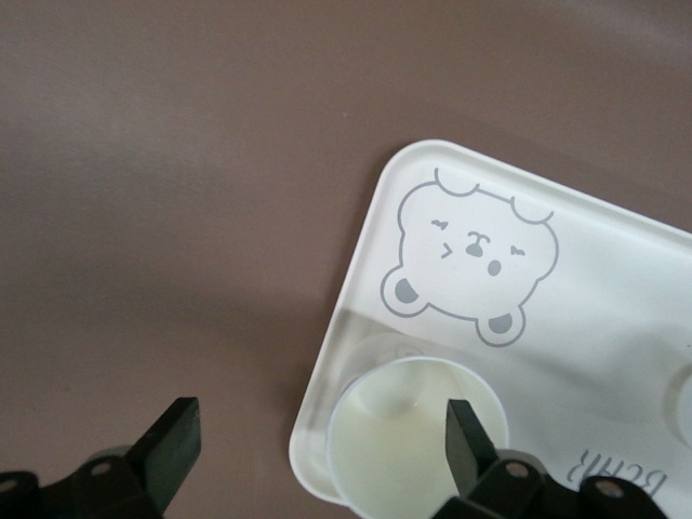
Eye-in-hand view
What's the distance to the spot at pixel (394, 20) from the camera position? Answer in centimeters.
24.0 centimeters

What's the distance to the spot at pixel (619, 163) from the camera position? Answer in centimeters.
25.6 centimeters

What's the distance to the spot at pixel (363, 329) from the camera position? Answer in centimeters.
24.5 centimeters

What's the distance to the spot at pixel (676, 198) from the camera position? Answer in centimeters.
26.1 centimeters

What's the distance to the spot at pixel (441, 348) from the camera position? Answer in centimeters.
25.2 centimeters

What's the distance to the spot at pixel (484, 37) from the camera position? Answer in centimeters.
24.5 centimeters

